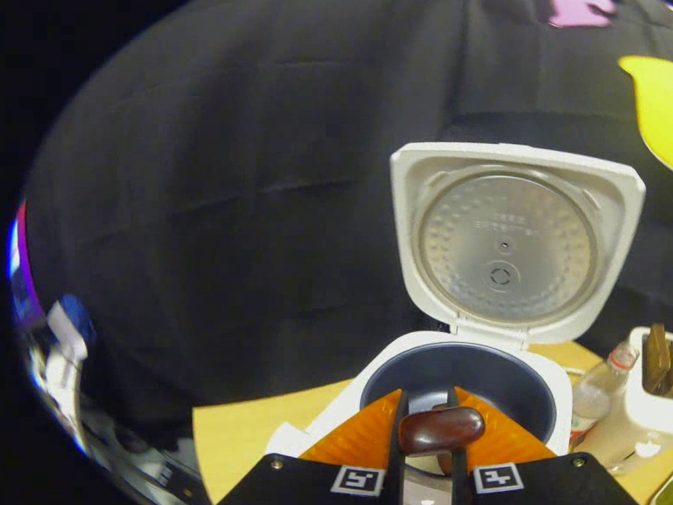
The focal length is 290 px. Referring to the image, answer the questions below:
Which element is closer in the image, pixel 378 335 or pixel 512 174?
pixel 512 174

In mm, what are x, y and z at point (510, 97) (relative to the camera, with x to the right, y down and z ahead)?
(331, -401, 434)

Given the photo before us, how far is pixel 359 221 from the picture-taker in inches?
35.35

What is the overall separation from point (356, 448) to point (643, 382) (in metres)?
0.349

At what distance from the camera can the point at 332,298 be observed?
1.059 metres

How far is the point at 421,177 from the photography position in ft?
0.801

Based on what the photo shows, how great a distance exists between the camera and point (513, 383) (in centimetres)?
20.9

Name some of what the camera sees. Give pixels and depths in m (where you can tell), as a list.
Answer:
- rice cooker [466, 376]: 0.245 m
- wooden spoon [441, 430]

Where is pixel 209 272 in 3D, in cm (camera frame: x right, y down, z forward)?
(-42.9, 6.2, 86.0)

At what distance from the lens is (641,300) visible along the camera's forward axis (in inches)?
10.96

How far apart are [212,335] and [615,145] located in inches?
47.92

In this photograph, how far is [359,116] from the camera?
2.397 feet

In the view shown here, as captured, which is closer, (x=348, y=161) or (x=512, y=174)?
(x=512, y=174)

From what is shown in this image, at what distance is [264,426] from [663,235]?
81.8 cm

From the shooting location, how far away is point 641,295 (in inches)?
10.97

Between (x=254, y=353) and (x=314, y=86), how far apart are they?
3.355 feet

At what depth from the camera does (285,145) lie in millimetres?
849

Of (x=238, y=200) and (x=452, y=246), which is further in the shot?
(x=238, y=200)
